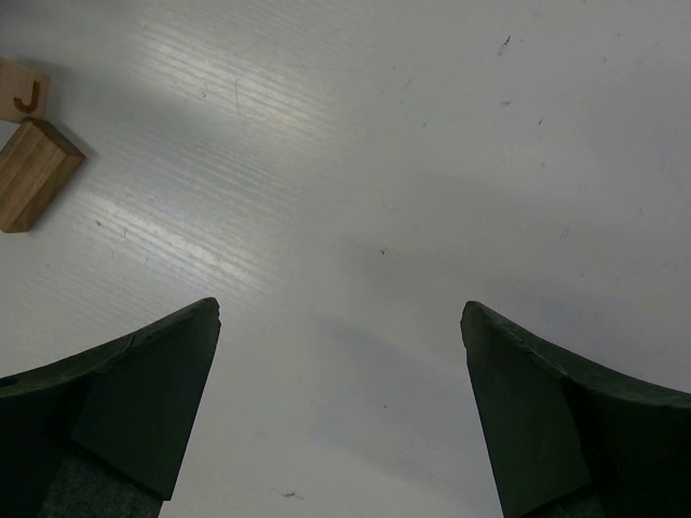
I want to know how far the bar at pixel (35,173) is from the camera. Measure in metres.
0.227 metres

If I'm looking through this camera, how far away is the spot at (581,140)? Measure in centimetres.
21.6 centimetres

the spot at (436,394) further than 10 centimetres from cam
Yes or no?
yes

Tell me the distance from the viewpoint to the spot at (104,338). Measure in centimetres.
24.9 centimetres

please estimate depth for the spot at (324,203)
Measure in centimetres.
23.0 centimetres

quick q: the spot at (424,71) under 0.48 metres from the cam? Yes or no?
yes

